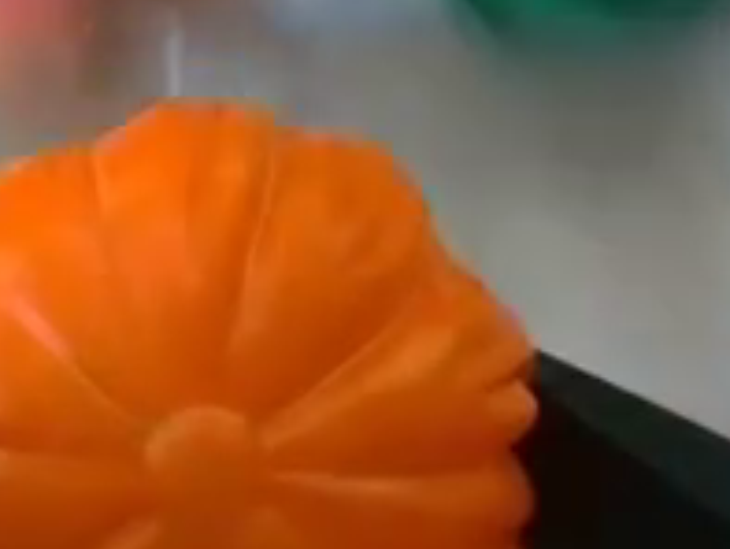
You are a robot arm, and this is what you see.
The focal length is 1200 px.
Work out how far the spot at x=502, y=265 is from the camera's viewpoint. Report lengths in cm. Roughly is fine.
Approx. 28 cm.
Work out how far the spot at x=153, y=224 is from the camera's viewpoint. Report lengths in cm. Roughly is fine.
Approx. 9 cm.
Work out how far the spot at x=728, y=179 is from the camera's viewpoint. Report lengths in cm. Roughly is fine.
Approx. 28 cm.
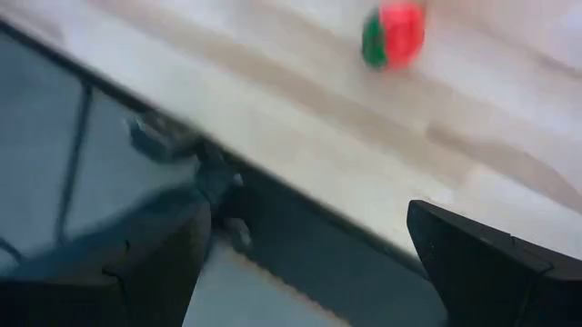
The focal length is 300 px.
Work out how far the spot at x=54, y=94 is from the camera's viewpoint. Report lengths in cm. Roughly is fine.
Approx. 37 cm.
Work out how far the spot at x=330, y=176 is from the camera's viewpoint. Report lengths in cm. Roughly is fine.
Approx. 27 cm.
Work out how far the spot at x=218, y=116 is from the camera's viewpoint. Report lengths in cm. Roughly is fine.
Approx. 29 cm.
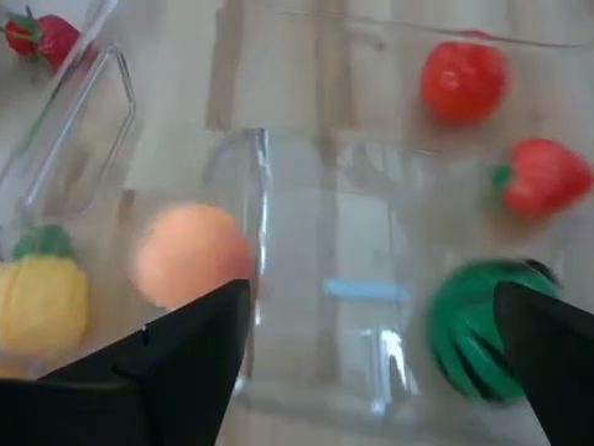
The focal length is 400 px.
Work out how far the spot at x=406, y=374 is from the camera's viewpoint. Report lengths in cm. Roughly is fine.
Approx. 20 cm.
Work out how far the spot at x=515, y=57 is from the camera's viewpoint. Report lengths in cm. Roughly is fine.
Approx. 28 cm.
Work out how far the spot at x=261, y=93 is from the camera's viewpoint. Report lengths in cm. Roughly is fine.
Approx. 28 cm.
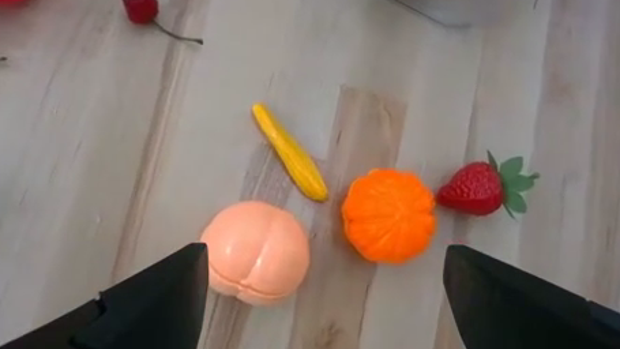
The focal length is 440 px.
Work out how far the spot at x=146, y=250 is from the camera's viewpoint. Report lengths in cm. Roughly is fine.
Approx. 23 cm.
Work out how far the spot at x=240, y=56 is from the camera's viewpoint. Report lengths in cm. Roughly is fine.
Approx. 26 cm.
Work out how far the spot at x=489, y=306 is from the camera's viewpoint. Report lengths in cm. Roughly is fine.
Approx. 9 cm.
